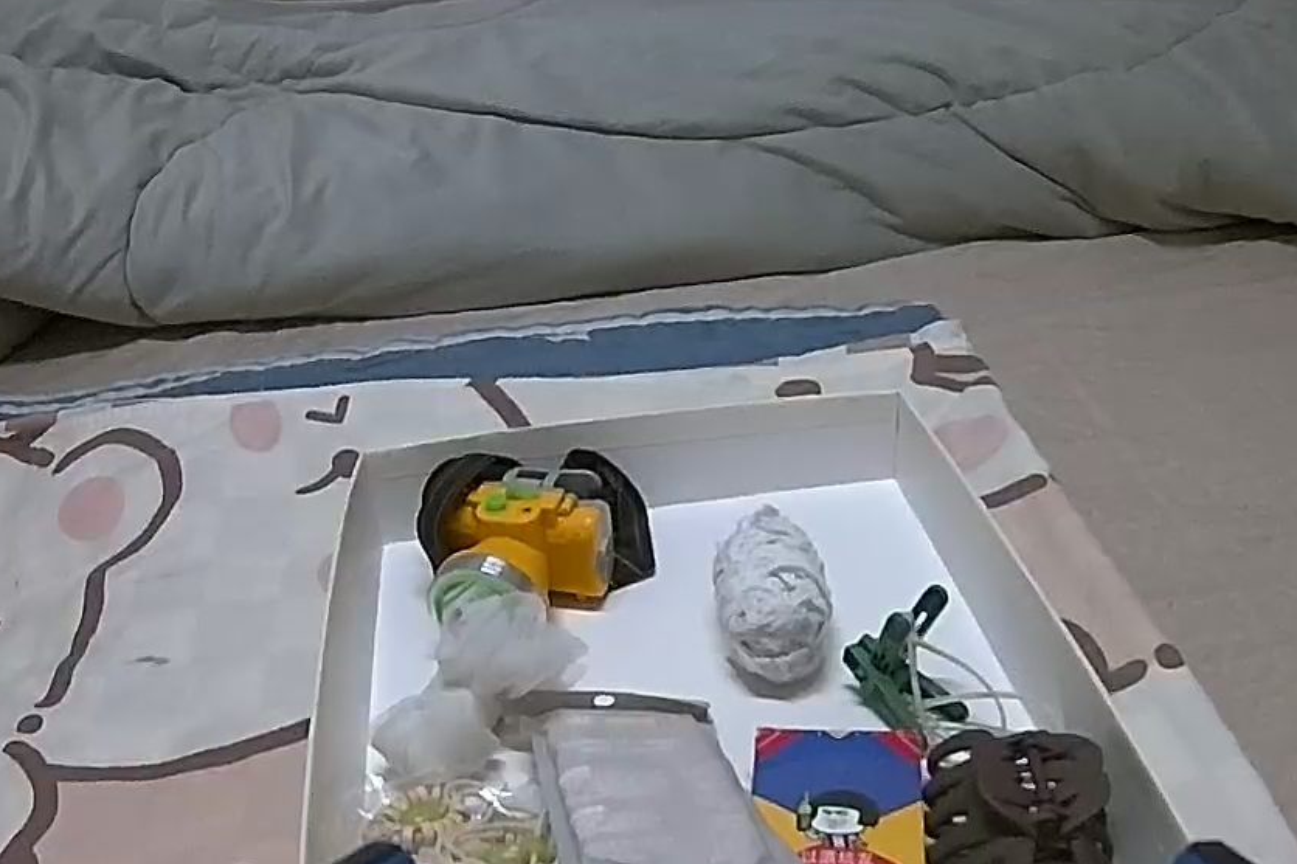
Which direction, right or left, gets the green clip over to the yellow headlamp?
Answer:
left
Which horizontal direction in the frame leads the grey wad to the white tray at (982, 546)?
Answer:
right
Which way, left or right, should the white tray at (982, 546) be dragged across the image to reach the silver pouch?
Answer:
left
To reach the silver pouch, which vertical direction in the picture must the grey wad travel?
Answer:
down
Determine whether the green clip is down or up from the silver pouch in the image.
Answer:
up
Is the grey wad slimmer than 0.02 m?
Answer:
no
